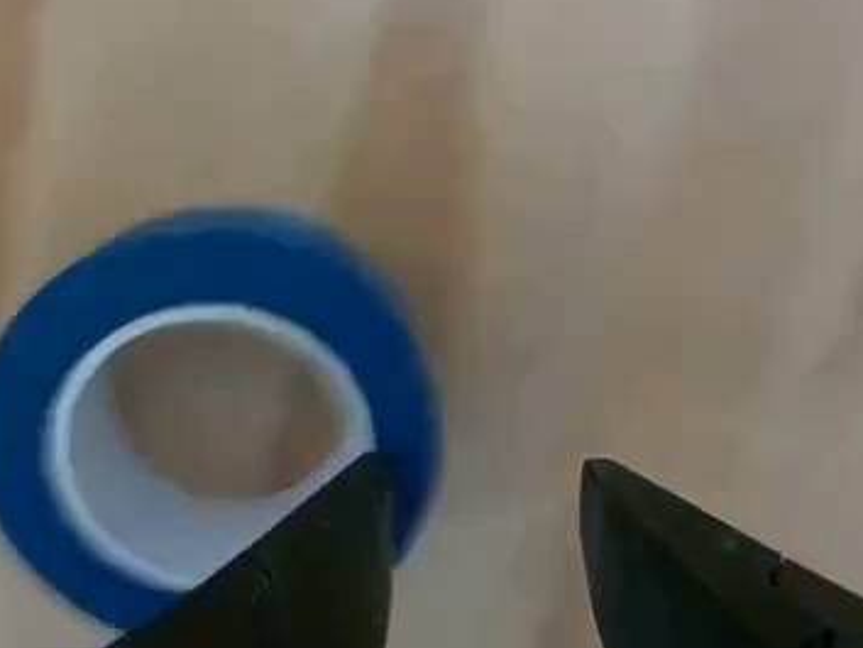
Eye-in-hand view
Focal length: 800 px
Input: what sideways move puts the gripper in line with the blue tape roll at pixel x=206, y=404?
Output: left 1.8 in
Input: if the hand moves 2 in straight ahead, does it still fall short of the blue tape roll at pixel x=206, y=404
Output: no
